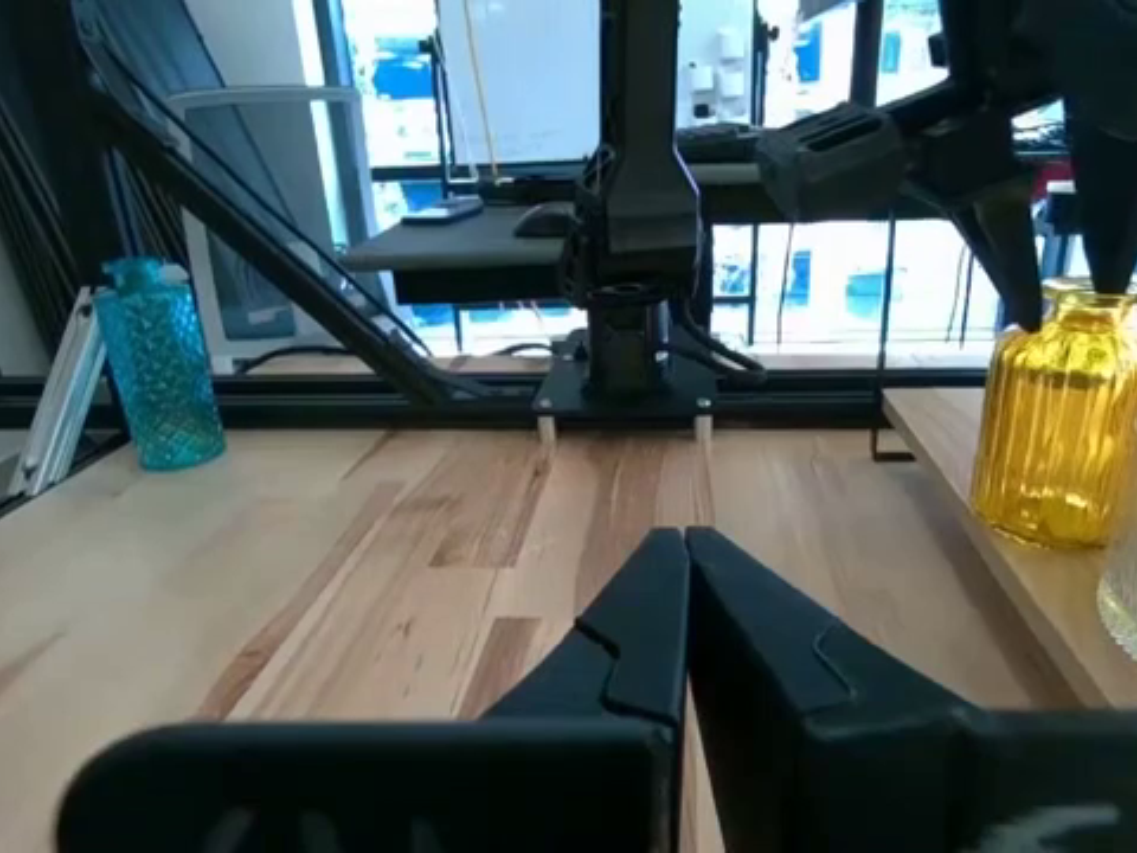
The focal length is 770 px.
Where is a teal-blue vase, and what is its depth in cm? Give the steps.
Pixel: (145, 306)
Opposite edges: (133, 259), (185, 468)
Apparent size = sqrt((185 - 133)**2 + (468 - 259)**2) = 215 px
Actual size ~ 13.8 cm
Depth = focal length * actual size / apparent size = 770 * 13.8 / 215 = 49.4 cm
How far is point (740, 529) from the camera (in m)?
0.41
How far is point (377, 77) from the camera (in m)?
2.83
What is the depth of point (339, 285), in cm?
56.0
